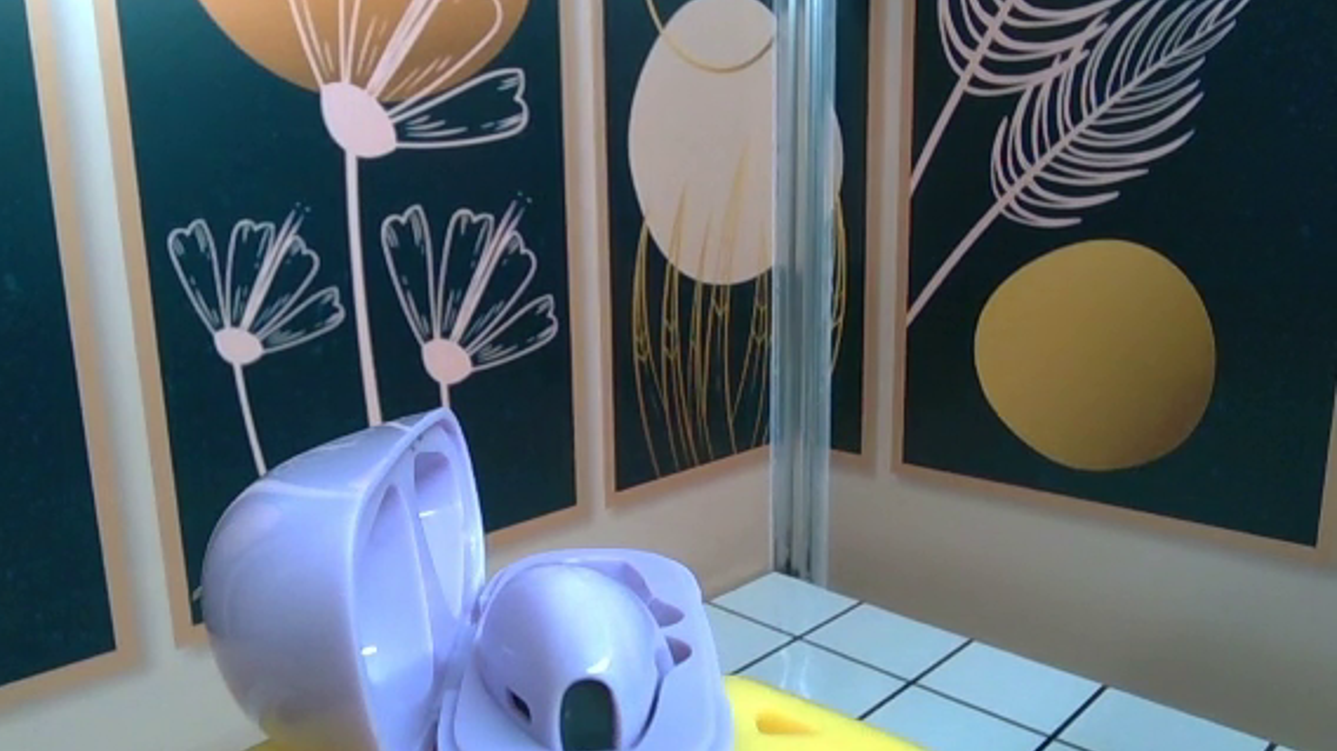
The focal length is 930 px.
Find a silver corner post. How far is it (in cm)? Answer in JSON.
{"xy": [796, 380], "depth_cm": 89.9}
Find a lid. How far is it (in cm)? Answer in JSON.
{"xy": [344, 561], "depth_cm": 6.7}
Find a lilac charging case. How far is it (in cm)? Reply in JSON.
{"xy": [366, 643], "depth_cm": 6.8}
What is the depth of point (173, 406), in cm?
53.5
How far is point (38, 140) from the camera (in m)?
0.47
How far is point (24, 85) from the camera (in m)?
0.47
